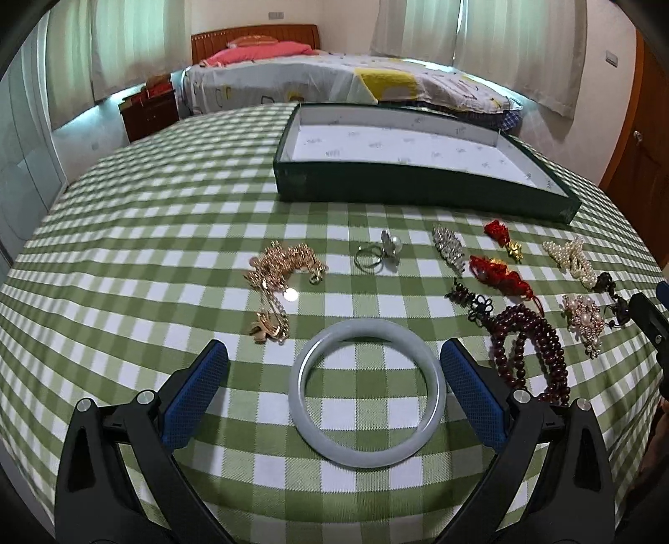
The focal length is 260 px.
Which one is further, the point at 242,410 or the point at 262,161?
the point at 262,161

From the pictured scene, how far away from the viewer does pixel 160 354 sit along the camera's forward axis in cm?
10.9

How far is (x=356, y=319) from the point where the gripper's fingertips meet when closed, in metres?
0.016

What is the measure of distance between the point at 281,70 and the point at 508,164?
70.9 cm

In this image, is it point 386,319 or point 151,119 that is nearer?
point 386,319

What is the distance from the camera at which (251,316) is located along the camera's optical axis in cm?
12.9

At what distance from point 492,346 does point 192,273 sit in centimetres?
18.4

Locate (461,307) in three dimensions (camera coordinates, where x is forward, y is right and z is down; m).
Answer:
(0.137, 0.074, 0.022)

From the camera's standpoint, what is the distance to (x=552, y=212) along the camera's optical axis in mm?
198

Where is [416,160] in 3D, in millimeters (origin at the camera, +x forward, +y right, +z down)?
(259, 91, -122)

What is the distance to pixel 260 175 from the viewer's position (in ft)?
0.746

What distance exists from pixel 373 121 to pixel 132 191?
1.089 ft

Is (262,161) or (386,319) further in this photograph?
(262,161)

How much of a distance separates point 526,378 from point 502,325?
0.117ft

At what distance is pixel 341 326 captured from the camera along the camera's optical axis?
0.400 feet

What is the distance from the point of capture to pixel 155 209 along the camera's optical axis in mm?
193

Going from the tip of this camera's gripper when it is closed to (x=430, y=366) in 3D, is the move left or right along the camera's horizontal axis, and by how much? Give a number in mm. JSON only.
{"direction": "right", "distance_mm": 45}

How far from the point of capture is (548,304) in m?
0.138

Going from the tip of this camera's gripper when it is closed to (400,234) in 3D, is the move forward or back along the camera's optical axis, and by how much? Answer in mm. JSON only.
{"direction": "forward", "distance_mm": 46}

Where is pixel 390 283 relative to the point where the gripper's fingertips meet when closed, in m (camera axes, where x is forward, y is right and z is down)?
(0.017, 0.032, -0.027)

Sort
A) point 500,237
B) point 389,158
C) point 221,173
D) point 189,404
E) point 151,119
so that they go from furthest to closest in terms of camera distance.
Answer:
point 151,119, point 389,158, point 221,173, point 500,237, point 189,404

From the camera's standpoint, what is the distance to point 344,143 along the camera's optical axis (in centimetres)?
27.8

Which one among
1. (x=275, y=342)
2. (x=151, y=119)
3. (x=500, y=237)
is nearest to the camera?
(x=275, y=342)

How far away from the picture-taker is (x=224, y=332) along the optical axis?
12.2 cm

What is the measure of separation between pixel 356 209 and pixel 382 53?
89.43 inches

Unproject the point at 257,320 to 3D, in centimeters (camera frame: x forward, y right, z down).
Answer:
(12.8, -4.0, 2.6)

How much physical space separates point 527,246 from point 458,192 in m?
0.080
